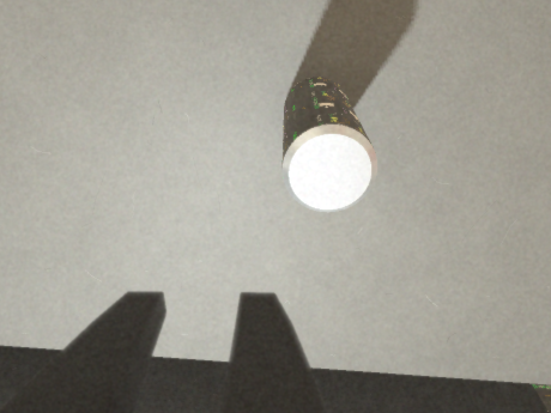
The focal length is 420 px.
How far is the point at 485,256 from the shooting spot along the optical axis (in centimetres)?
41.3

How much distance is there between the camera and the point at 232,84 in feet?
1.12

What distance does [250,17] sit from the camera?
12.47 inches

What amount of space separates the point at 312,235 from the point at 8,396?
0.58 m

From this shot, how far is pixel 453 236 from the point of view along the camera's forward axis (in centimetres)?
40.3

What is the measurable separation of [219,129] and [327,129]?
0.16 m

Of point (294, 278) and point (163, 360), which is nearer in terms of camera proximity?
point (294, 278)

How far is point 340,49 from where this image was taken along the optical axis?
32.6 cm

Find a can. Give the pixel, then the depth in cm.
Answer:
(325, 147), 22.3 cm

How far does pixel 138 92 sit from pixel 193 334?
27.2 cm

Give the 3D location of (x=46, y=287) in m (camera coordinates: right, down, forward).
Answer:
(-0.246, 0.088, 0.446)

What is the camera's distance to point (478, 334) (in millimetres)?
461

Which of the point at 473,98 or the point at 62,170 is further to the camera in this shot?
the point at 62,170

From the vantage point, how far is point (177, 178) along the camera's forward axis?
1.251 ft

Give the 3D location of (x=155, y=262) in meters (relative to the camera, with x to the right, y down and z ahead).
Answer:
(-0.123, 0.058, 0.426)

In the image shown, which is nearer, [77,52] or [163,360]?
[77,52]

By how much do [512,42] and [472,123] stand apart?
6.5cm

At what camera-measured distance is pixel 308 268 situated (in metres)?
0.42
